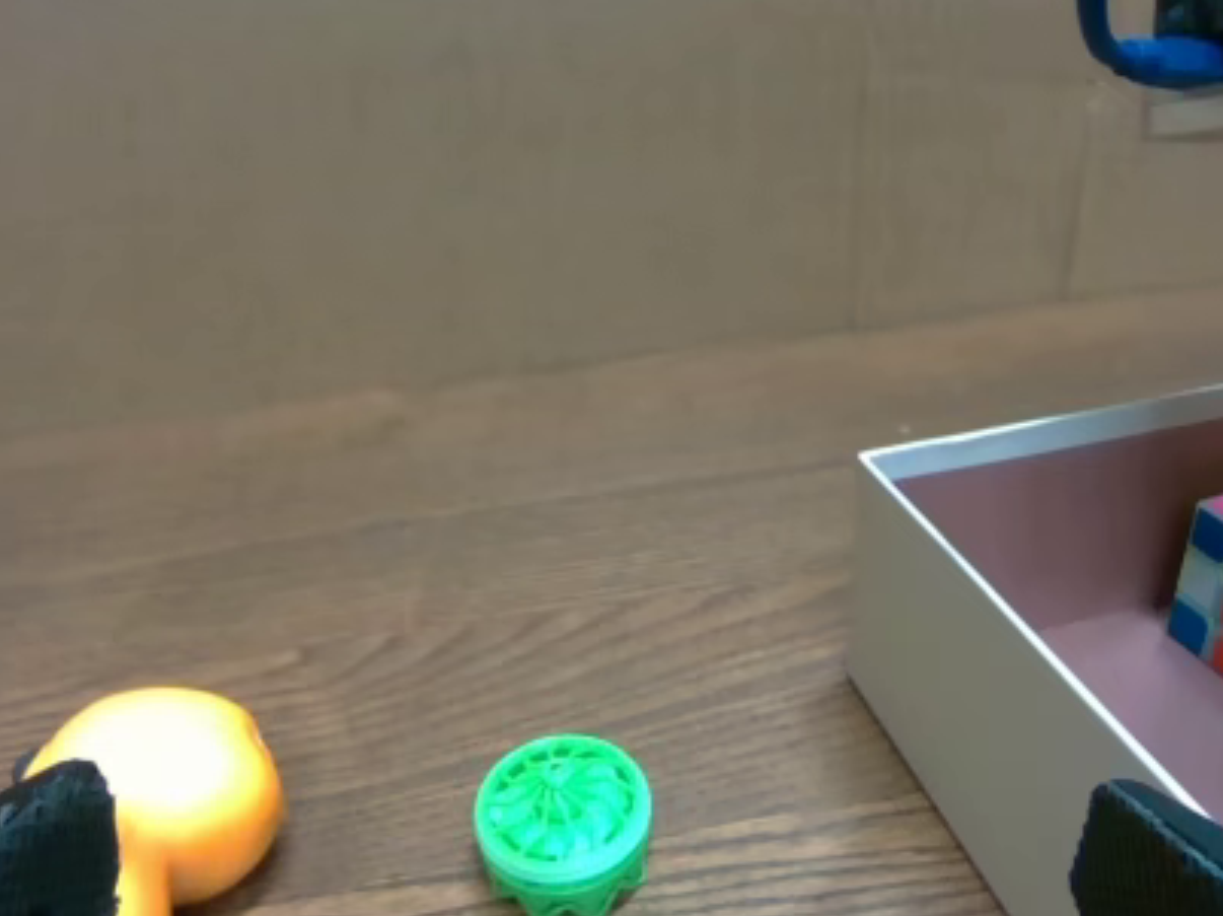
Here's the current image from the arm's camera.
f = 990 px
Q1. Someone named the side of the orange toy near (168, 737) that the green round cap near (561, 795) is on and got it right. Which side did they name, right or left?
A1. right

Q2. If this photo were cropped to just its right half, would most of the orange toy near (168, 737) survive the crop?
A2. no

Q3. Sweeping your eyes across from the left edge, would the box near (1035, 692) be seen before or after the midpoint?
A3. after

